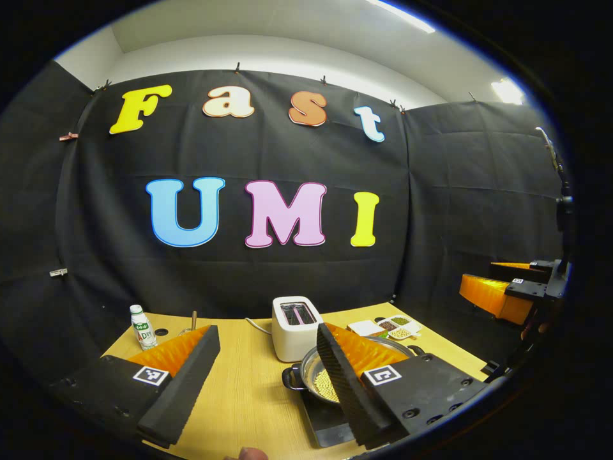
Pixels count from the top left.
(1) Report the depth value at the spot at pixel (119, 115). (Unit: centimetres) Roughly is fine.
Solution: 52 cm
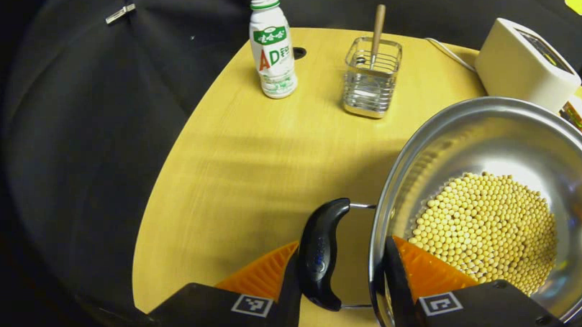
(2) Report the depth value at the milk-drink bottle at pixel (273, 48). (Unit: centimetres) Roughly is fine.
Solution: 29 cm
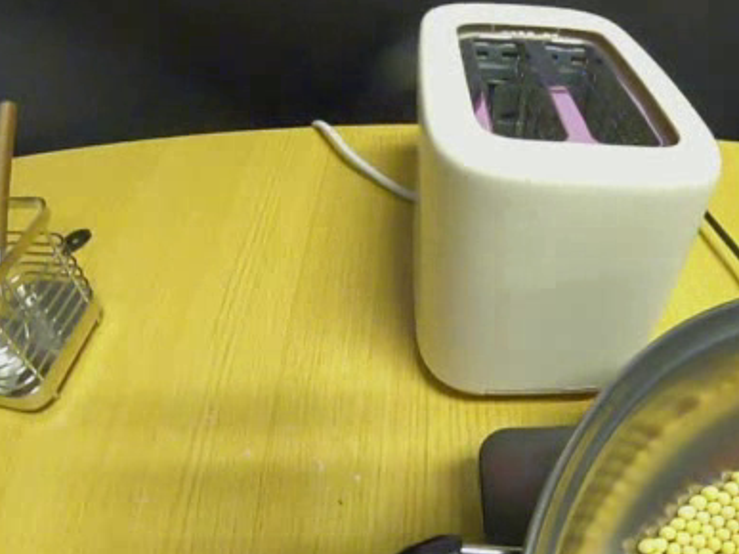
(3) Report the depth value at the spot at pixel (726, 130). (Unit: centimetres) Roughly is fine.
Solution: 58 cm
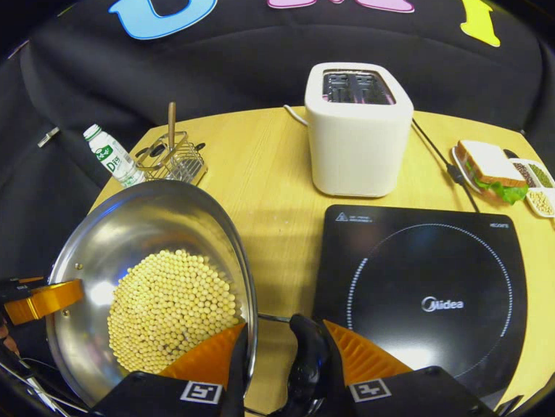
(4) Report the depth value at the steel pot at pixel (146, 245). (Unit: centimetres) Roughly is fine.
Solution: 23 cm
